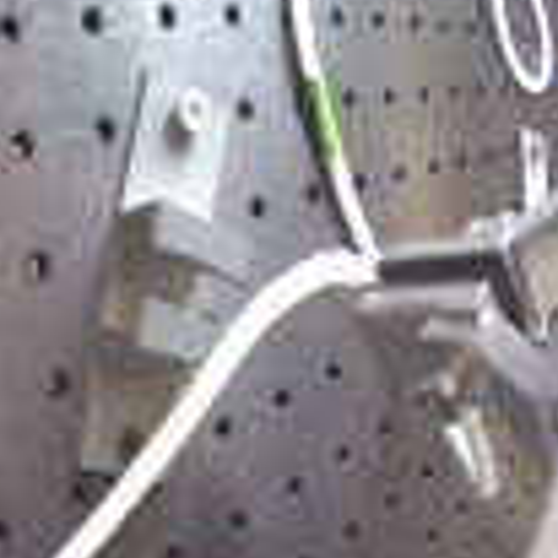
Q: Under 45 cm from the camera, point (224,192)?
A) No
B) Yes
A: B
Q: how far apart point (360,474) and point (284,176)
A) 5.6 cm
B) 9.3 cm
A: B
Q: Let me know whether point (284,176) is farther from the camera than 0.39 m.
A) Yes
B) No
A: B
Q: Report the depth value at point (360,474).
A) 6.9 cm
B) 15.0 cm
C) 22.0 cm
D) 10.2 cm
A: C
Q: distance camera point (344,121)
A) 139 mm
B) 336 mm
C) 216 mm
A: C
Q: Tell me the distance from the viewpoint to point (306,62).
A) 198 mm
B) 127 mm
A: A
